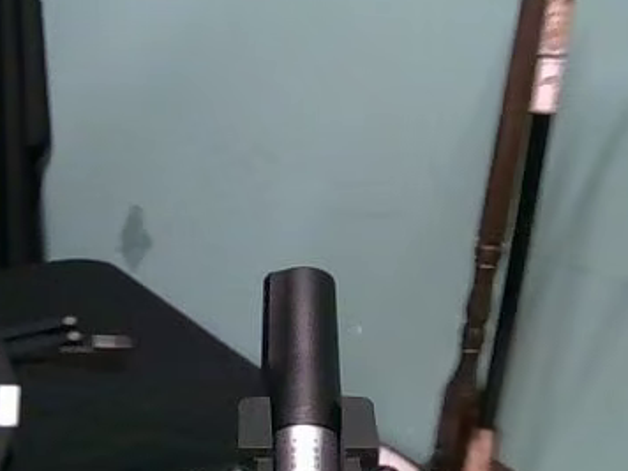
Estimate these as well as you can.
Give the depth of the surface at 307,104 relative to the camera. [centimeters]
52.7 cm

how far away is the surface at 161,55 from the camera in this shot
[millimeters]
655 mm

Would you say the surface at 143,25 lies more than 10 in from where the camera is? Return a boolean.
true

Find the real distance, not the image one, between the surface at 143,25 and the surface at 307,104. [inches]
9.6 in

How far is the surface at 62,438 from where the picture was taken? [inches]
18.9 in

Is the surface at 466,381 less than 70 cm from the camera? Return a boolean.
true

